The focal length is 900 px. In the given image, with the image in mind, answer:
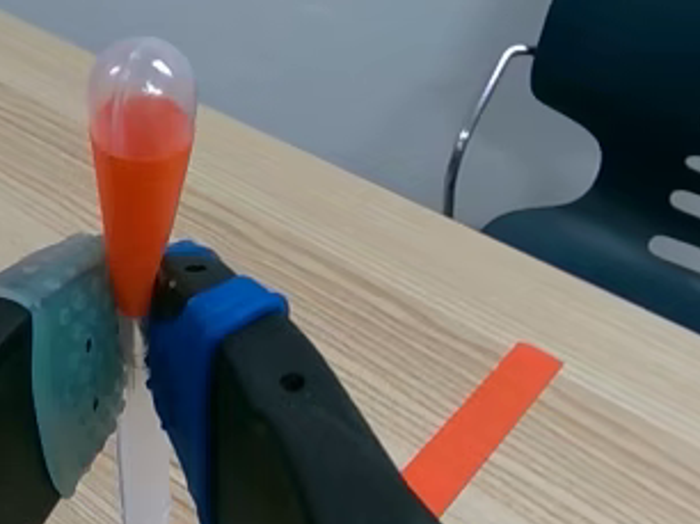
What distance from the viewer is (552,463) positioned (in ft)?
1.08

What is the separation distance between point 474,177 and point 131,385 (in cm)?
98.0

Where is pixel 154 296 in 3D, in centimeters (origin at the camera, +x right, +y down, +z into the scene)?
(-2.3, 0.4, 10.5)

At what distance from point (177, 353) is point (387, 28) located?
3.037 feet

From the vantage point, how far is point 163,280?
10.2 centimetres

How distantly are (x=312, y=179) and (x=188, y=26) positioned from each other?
60.7cm

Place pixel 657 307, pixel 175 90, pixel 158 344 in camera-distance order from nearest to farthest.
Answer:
pixel 175 90, pixel 158 344, pixel 657 307

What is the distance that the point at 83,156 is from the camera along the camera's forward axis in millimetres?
442

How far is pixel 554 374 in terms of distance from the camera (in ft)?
1.22

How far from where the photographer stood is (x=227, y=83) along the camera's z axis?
3.429ft

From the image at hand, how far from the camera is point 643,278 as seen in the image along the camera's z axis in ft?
3.19

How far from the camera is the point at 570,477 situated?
0.33m

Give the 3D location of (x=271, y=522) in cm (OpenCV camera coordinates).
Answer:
(-0.7, 2.3, 8.0)

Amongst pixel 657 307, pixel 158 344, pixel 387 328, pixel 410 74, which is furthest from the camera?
pixel 410 74

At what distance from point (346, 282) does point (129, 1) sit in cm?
70.4

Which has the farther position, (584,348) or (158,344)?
(584,348)

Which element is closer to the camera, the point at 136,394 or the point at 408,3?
the point at 136,394

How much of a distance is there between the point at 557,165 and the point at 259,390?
100.5 centimetres

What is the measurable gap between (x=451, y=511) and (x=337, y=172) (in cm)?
21.2

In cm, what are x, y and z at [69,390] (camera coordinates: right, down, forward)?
(-3.2, 1.5, 9.9)

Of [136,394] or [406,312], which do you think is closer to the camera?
[136,394]

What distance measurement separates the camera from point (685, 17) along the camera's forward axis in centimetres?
85.1

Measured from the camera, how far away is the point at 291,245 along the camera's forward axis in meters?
0.41
